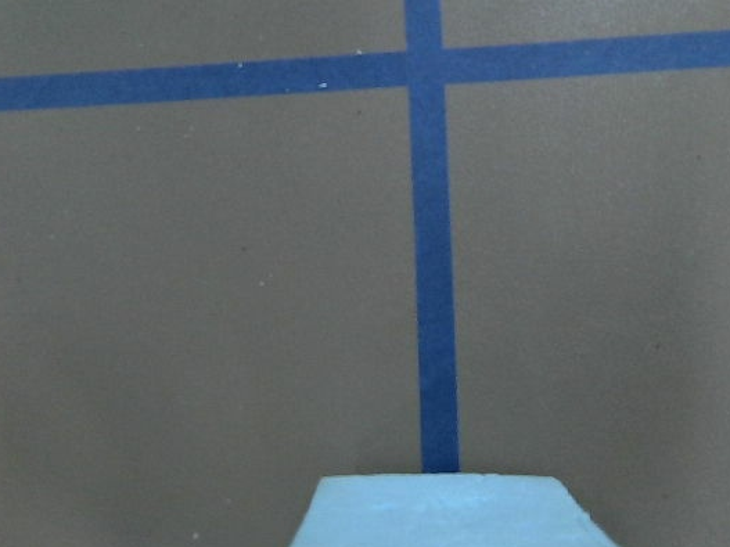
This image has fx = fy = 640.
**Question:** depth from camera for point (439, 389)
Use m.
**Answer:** 0.170 m

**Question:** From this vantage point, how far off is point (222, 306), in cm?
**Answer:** 17.7 cm

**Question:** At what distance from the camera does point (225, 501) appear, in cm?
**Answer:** 17.3 cm

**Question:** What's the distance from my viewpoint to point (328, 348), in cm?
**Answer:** 17.3 cm

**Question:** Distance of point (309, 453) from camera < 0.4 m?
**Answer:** Yes

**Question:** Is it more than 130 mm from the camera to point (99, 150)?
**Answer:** Yes

